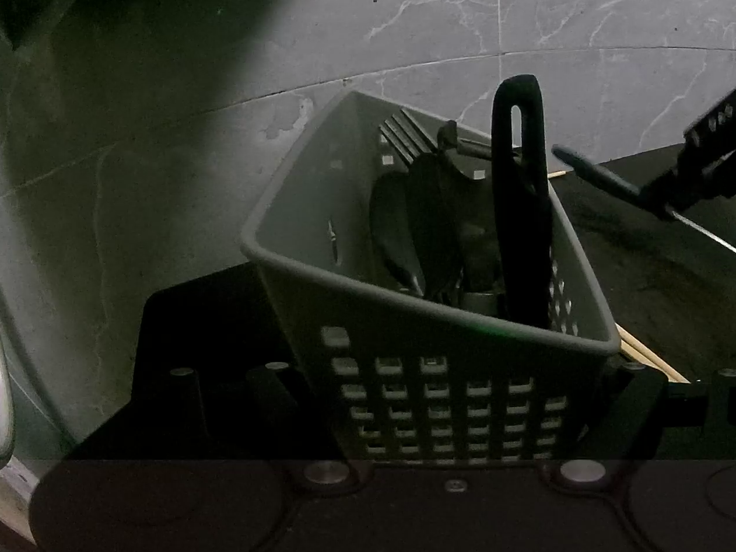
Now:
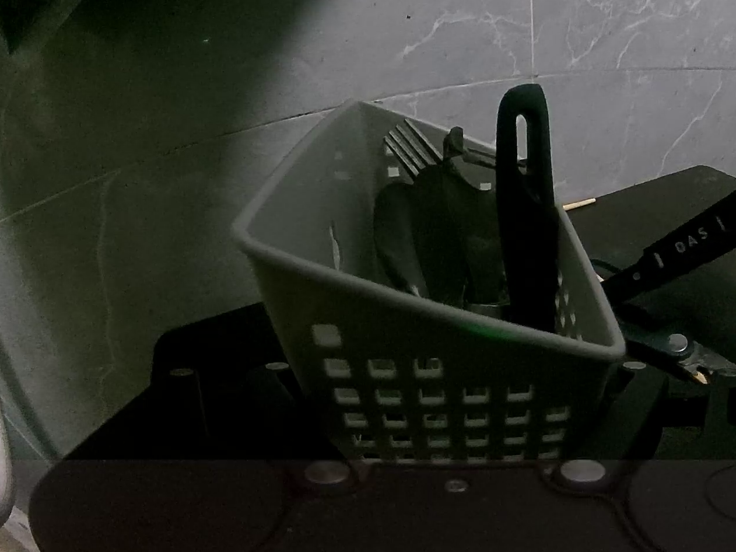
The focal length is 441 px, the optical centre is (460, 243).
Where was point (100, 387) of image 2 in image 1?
[95, 344]
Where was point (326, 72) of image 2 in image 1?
[298, 53]
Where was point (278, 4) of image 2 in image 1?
out of view
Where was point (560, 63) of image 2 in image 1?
[529, 42]
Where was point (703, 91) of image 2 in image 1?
[685, 71]
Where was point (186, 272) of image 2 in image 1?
[173, 237]
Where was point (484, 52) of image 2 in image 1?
[451, 32]
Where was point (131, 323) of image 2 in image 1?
[123, 284]
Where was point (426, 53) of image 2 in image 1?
[393, 34]
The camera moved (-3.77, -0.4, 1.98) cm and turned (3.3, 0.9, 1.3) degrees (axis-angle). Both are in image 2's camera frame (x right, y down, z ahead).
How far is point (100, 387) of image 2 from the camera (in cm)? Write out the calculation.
In image 1: (95, 344)
Lens distortion: too large to triangulate
Depth ≈ 28.6 cm
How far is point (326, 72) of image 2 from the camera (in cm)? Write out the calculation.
In image 1: (298, 53)
Lens distortion: too large to triangulate
Depth ≈ 29.0 cm
